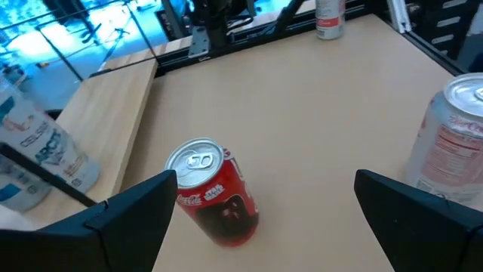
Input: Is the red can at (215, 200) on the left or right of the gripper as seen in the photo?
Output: It's left for the red can at (215, 200).
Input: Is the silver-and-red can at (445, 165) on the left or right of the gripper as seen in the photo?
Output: It's right for the silver-and-red can at (445, 165).
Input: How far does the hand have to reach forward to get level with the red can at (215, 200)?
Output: It's 8 cm.
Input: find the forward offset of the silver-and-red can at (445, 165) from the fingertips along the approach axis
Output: Close to 10 cm.
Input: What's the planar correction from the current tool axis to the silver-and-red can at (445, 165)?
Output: It's 17 cm to the right and 4 cm down in the gripper's frame.
